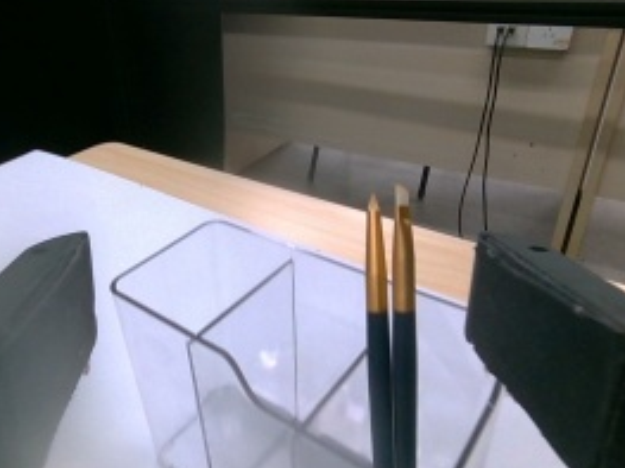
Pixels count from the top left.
[request] What is the distance between the camera and the spot at pixel [455, 395]? Reply in plain English.
[reply] Roughly 18.4 centimeters.
[request] Now find how far the spot at pixel [155, 236] is from the spot at pixel [29, 15]. Reply in plain English.
[reply] I'd say 114.2 centimeters.
[request] Can you measure the spot at pixel [504, 253] to the spot at pixel [455, 395]? Reply in plain English.
[reply] Estimated: 10.4 centimeters.
